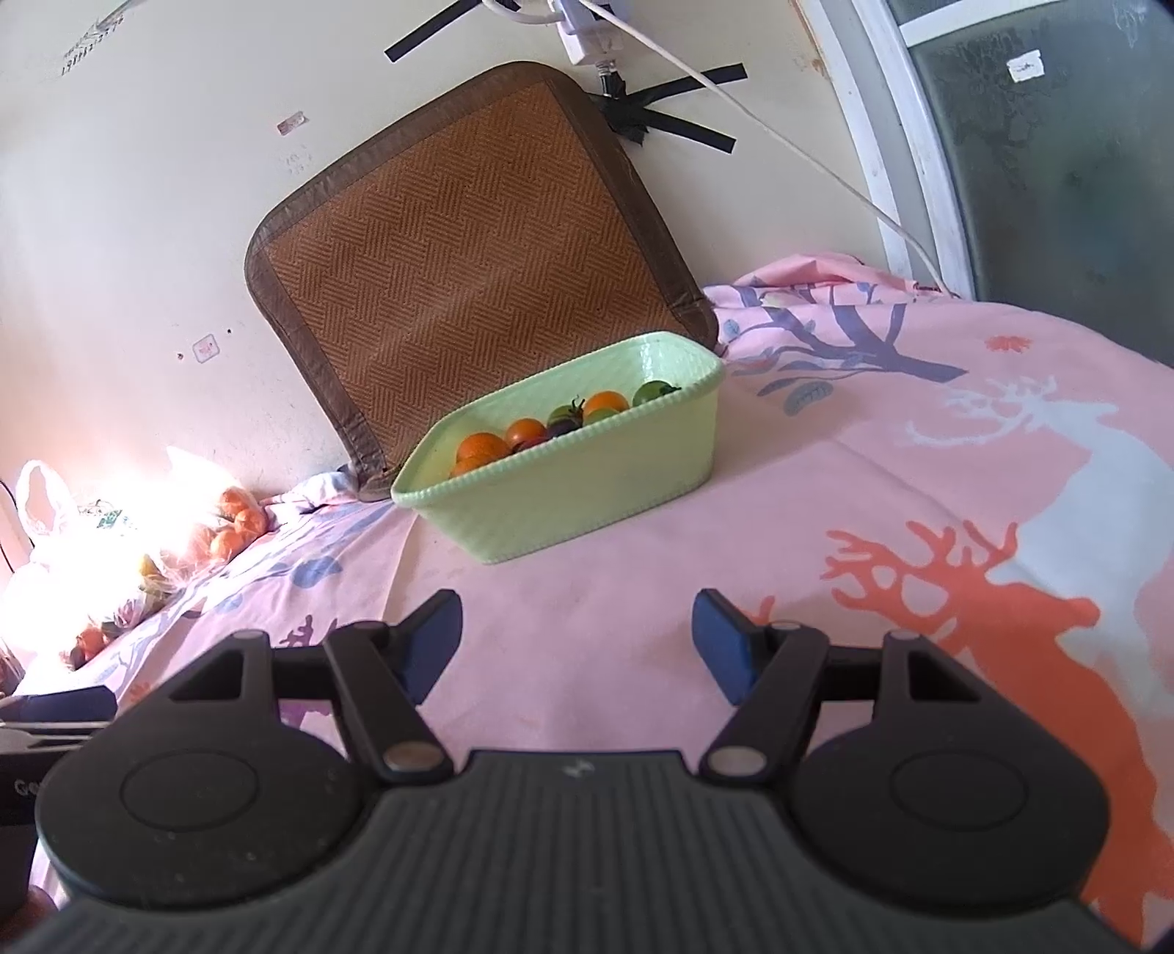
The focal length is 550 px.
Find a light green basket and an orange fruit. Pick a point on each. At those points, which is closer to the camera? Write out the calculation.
Light green basket: at (580, 481), depth ≈ 24.2 cm
Orange fruit: at (478, 445), depth ≈ 31.6 cm
Depths: 24.2 < 31.6
Closer: light green basket
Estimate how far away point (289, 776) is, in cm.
4.9
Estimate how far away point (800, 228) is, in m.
0.50
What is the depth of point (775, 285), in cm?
49.8
